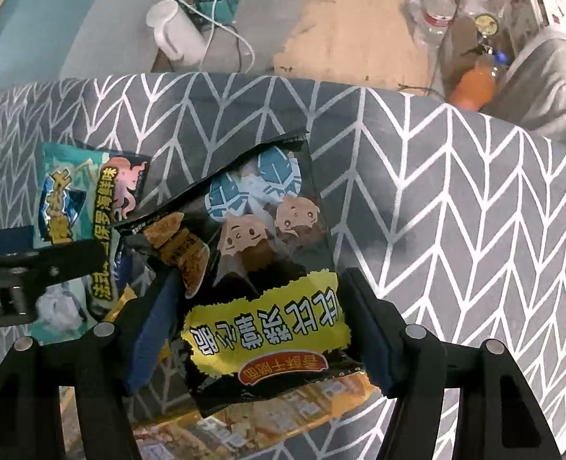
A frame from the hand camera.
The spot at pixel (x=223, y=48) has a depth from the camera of 91.1 cm.
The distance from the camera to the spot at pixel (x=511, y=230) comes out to 14.0 cm.
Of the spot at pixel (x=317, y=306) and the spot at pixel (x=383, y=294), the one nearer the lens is the spot at pixel (x=317, y=306).
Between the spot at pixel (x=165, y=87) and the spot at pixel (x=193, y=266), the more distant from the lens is the spot at pixel (x=165, y=87).
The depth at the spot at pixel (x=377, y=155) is 15.3 cm.
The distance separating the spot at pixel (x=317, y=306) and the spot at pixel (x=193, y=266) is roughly 4.5 cm.
